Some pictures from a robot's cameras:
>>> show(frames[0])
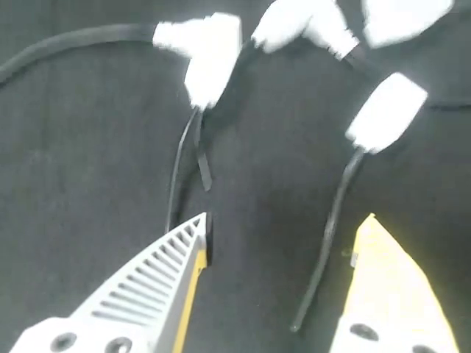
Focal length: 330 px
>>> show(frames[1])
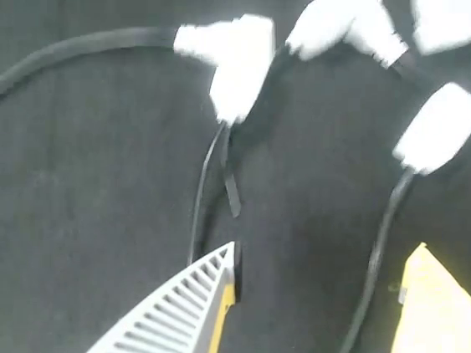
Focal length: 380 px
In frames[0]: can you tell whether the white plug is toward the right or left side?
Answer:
right
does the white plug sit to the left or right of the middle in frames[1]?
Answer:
right
